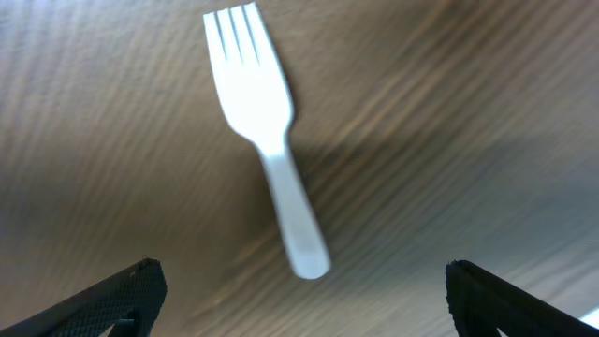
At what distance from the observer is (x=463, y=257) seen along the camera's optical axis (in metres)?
0.225

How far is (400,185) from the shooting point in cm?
17.6

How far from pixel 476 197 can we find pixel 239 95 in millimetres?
158

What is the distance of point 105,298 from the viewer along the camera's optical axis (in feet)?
0.236

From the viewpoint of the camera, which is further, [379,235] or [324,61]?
[379,235]

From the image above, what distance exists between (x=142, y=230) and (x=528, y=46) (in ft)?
0.708

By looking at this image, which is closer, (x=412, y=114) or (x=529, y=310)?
(x=529, y=310)

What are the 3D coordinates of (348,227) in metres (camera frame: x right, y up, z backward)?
(0.029, -0.036, -0.189)

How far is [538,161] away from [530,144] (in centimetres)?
1.7

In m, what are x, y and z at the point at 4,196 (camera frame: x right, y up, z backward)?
(-0.143, -0.013, -0.144)

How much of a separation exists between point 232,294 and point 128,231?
0.083 metres

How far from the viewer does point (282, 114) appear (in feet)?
0.449

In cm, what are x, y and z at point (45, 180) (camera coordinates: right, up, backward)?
(-12.2, -0.5, -14.3)

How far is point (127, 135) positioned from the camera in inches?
5.36

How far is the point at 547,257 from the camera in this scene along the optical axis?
24.1 cm

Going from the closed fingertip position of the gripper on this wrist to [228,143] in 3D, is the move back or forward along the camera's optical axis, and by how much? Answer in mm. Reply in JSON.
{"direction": "forward", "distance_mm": 50}

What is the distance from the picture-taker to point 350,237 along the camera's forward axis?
0.194 m

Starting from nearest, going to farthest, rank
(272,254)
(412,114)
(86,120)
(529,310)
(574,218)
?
(529,310) < (86,120) < (412,114) < (272,254) < (574,218)

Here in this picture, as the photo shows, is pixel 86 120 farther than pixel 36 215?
No

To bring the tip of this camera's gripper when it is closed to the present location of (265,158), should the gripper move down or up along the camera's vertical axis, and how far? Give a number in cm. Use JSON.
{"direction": "up", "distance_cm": 3.9}

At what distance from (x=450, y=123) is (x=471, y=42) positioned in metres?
0.040

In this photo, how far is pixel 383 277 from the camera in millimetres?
223

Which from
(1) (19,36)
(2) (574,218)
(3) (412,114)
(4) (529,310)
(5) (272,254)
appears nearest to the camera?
(4) (529,310)

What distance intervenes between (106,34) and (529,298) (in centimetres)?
15.4

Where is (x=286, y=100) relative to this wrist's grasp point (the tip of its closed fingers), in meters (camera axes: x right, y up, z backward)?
(-0.006, 0.064, -0.039)

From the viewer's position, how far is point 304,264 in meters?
0.196

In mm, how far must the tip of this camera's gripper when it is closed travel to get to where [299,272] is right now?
108
